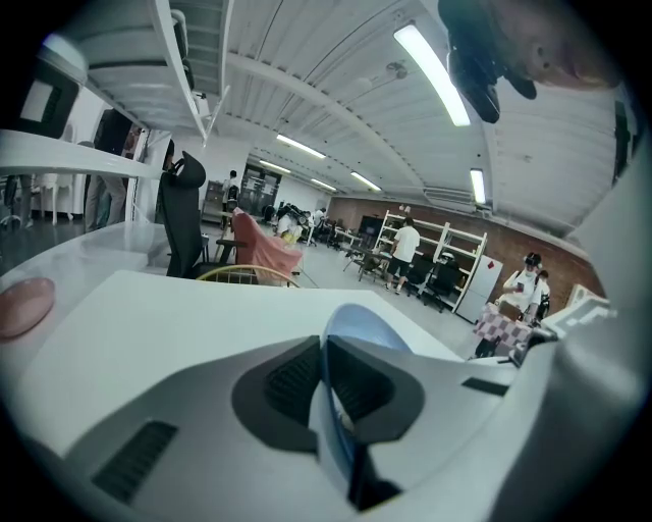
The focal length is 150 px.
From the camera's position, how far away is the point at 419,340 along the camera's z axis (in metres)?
0.364

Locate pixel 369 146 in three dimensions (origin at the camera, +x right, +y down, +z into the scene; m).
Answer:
(0.963, -2.540, 2.810)

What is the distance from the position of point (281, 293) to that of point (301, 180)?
5.942 meters

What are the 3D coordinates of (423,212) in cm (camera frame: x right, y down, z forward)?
(313.0, -160.8, 429.2)

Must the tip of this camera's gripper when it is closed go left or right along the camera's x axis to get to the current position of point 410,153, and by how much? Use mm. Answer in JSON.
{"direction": "right", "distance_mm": 1748}

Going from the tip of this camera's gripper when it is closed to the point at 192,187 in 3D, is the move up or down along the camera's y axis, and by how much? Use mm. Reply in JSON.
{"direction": "up", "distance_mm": 506}

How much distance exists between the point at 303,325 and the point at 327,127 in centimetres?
367.1

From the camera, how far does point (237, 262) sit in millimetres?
1485

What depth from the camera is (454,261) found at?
3.127 meters

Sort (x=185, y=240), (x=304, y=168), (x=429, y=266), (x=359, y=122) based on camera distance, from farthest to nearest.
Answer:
1. (x=304, y=168)
2. (x=429, y=266)
3. (x=359, y=122)
4. (x=185, y=240)

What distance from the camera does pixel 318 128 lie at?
105.23 inches

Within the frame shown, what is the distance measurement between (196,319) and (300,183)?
6.061 m

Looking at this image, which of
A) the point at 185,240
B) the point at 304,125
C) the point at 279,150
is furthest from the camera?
the point at 279,150

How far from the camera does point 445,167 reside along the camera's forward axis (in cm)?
240.9

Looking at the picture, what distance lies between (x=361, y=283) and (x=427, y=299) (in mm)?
1870

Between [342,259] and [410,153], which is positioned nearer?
[410,153]

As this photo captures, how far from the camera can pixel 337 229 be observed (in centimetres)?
581.6

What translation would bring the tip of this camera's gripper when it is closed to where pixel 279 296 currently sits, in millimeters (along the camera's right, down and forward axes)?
(-123, 31, 268)

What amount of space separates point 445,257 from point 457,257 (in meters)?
0.420

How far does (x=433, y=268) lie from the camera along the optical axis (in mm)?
3372

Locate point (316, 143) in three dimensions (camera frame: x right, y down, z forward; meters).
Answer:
(-0.221, -3.062, 3.349)

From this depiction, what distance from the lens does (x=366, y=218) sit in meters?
5.435

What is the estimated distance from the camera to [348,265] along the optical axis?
4165 mm

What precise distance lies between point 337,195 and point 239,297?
645.4cm

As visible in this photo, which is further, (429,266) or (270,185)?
(270,185)

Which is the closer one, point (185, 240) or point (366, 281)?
point (185, 240)

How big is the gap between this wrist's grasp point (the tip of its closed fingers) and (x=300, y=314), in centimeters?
24.8
